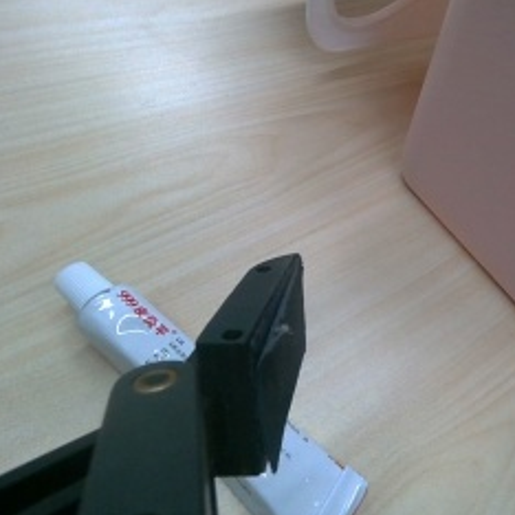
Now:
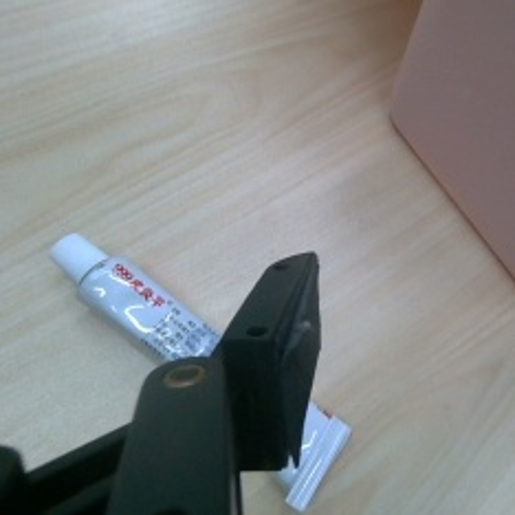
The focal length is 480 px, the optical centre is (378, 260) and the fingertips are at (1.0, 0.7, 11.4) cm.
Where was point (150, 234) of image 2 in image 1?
[161, 272]
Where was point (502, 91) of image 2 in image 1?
[511, 122]
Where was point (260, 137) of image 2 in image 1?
[276, 190]
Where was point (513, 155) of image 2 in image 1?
out of view
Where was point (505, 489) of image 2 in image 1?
out of view
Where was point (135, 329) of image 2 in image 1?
[133, 353]
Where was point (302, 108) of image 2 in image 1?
[317, 167]
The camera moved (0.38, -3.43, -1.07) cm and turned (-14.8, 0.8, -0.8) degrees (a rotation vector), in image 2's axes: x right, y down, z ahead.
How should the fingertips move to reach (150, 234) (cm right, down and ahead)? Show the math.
In image 1: (161, 272)
Lens distortion: small
Corrected for the turn = (161, 272) rotated by (14.8, -0.8, 0.8) degrees = (147, 142)
Disparity in y = 142 - 234 = -92 px
Pixels from centre = 142 - 260 = -118 px
Depth = (focal length * move down - pixels from centre * move ahead) / disparity = (480 * (-3.43) - (-118) * (-1.07)) / (-92) = (-1646.4 - 126.26) / (-92) = -1772.66 / (-92) = 19.3 cm
Right of the camera = (x - centre x) * depth / focal length = (150 - 378) * 19.3 / 480 = -9.2 cm
Down from the camera = (y - centre y) * depth / focal length = (234 - 260) * 19.3 / 480 = -1.0 cm
Offset = (right, down, depth) - fingertips = (-9.2, -1.0, 19.3) - (1.0, 0.7, 11.4) = (-10.2, -1.7, 7.9) cm
Between the fingers? no
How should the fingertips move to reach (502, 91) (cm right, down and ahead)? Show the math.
In image 1: (511, 122)
Lens distortion: small
Corrected for the turn = (511, 122) rotated by (14.8, -0.8, 0.8) degrees = (522, -23)
Disparity in y = -23 - 91 = -114 px
Pixels from centre = -23 - 260 = -283 px
Depth = (focal length * move down - pixels from centre * move ahead) / disparity = (480 * (-3.43) - (-283) * (-1.07)) / (-114) = (-1646.4 - 302.81) / (-114) = -1949.21 / (-114) = 17.1 cm
Right of the camera = (x - centre x) * depth / focal length = (502 - 378) * 17.1 / 480 = 4.4 cm
Down from the camera = (y - centre y) * depth / focal length = (91 - 260) * 17.1 / 480 = -6.0 cm
Offset = (right, down, depth) - fingertips = (4.4, -6.0, 17.1) - (1.0, 0.7, 11.4) = (3.4, -6.7, 5.7) cm
Between the fingers? no
